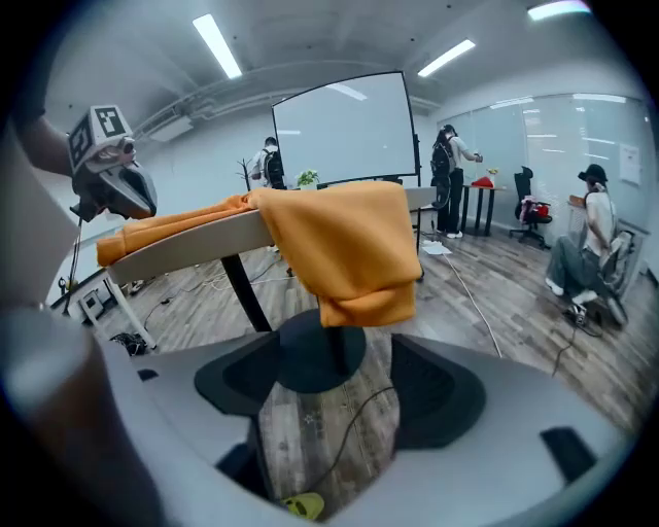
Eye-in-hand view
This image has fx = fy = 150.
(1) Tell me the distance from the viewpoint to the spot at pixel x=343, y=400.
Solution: about 517 mm
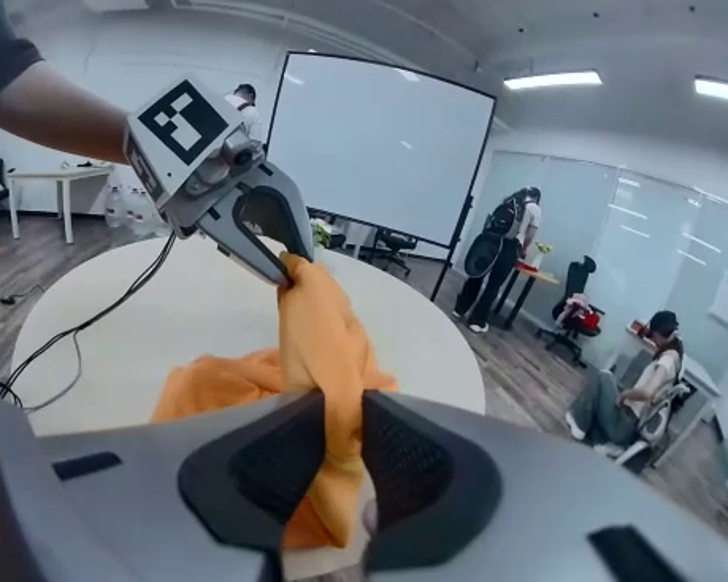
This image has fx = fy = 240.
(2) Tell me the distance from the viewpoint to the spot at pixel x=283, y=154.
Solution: about 1195 mm
